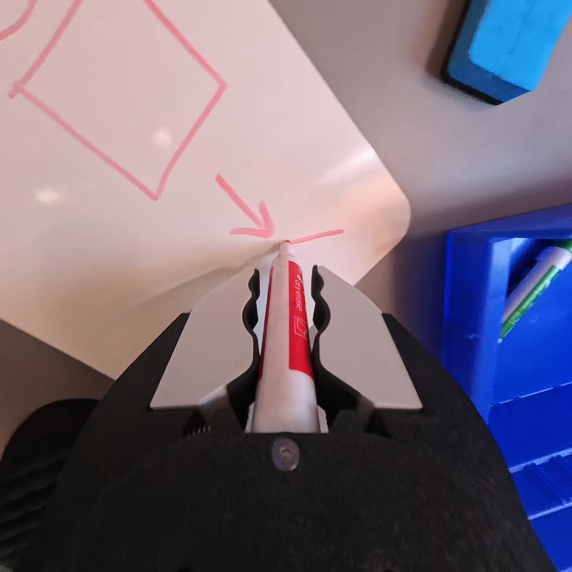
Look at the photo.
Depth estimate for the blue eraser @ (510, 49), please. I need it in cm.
12.5 centimetres.
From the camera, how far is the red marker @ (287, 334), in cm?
8.1 centimetres.
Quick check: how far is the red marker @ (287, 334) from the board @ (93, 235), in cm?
13.5 centimetres.
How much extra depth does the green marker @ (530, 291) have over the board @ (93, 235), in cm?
4.0 centimetres.
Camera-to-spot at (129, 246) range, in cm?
14.4 centimetres.
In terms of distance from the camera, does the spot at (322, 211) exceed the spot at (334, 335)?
Yes.
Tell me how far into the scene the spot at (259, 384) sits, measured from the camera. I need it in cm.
7.2 centimetres.
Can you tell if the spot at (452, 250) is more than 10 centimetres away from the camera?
Yes.
